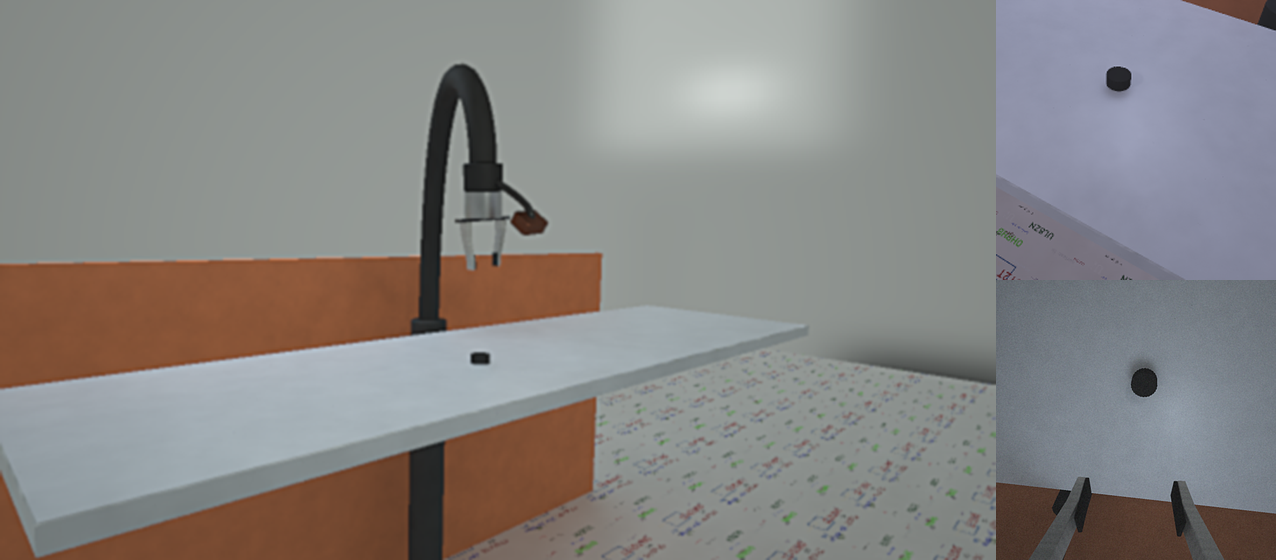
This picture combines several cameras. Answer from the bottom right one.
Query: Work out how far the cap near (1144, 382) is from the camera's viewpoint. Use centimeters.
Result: 25.1 centimeters
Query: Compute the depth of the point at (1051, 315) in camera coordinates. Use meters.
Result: 0.227 meters
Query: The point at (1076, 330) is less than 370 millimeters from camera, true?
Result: yep
